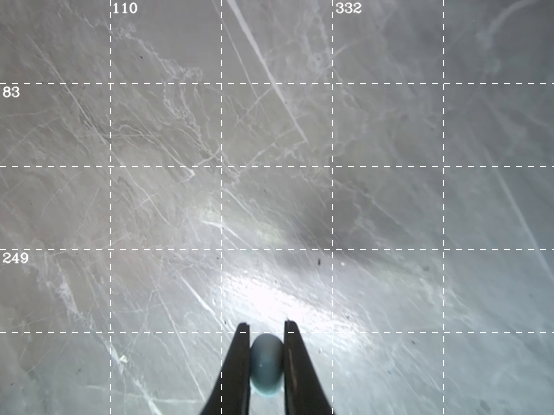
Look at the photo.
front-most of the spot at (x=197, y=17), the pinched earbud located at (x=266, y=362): The pinched earbud located at (x=266, y=362).
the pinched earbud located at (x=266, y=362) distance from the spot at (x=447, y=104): 127 mm.
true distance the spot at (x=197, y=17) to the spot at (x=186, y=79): 30 mm.
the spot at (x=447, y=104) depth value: 107 mm.
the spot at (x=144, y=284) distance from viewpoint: 163 mm.
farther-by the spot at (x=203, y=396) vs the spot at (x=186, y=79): 37 mm.
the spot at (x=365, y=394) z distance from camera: 140 mm.
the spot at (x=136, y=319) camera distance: 170 mm.
